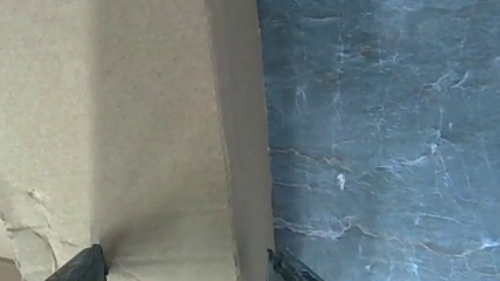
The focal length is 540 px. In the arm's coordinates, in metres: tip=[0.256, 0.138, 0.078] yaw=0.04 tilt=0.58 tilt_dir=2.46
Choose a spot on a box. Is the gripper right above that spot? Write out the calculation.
Box: pixel (33, 43)
Going straight down, the gripper lands at: (183, 262)
Error right in the picture ≈ -0.034 m
Error up in the picture ≈ 0.059 m
Picture right, in the arm's axes = (cos(yaw), sin(yaw)) = (cos(0.04), sin(0.04)) = (0.999, 0.040)
Picture up, in the arm's axes = (-sin(yaw), cos(yaw)) = (-0.040, 0.999)
Move = error right * picture right + error up * picture up = -0.034 * (0.999, 0.040) + 0.059 * (-0.040, 0.999) = (-0.036, 0.058) m
Target = tip + move = (0.256, 0.138) + (-0.036, 0.058) = (0.220, 0.196) m
Distance to move = sqrt((-0.036)^2 + 0.058^2) = 0.068 m
Lined up (within 0.02 m)? 0.068 >= 0.02, so no
